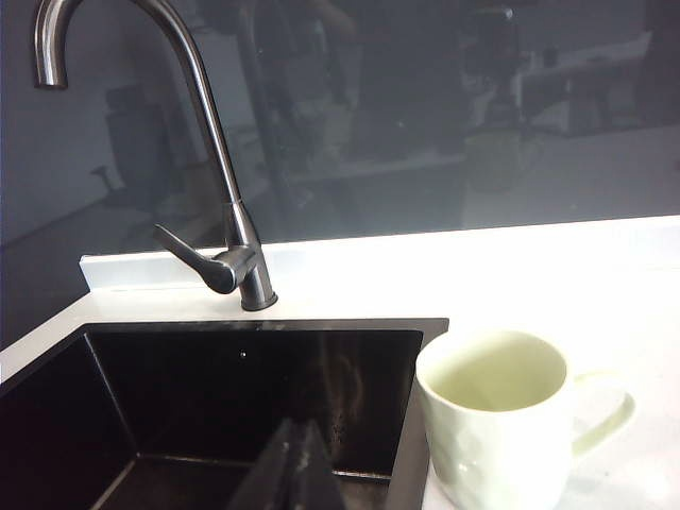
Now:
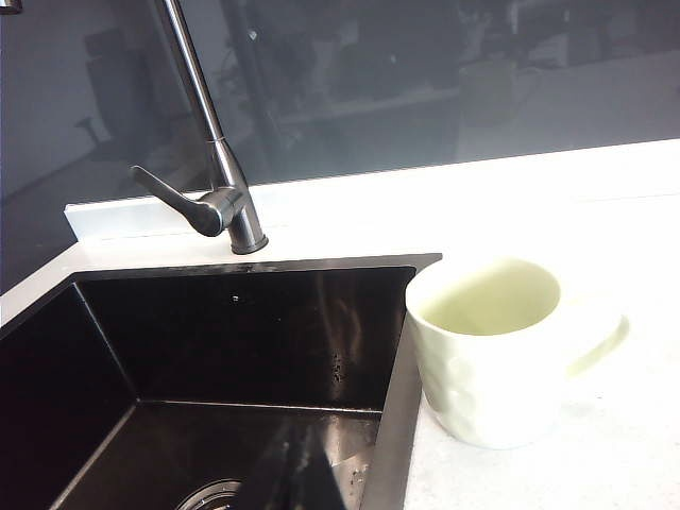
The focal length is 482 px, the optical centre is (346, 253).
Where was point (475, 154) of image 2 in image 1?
[481, 219]
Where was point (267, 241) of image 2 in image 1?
[276, 299]
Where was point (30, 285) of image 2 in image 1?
[40, 335]
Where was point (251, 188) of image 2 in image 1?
[263, 246]
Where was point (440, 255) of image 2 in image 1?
[446, 320]
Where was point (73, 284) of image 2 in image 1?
[84, 335]
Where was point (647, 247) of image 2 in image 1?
[652, 317]
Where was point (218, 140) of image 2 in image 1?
[235, 203]
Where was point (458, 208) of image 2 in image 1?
[464, 271]
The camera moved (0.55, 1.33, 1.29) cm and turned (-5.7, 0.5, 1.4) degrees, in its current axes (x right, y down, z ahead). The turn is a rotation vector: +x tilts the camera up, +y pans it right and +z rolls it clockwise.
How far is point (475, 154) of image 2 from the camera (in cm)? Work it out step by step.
Match in image 1: (481, 219)
Lens distortion: small
With the camera's turn undone = (481, 219) rotated by (5.7, -0.5, -1.4) degrees = (477, 167)
Parallax in y = 167 - 154 = 13 px
Pixels from centre = 167 - 253 = -86 px
Depth = (focal length * move down - pixels from centre * move ahead) / parallax = (482 * 1.33 - (-86) * 1.29) / 13 = (641.06 - (-110.94)) / 13 = 752 / 13 = 57.8 cm
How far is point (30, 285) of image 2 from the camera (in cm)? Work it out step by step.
Match in image 1: (40, 335)
Lens distortion: small
With the camera's turn undone = (40, 335) rotated by (5.7, -0.5, -1.4) degrees = (39, 294)
Parallax in x = 39 - 30 = 9 px, too small to triangulate
Estimated depth ~ 66.6 cm
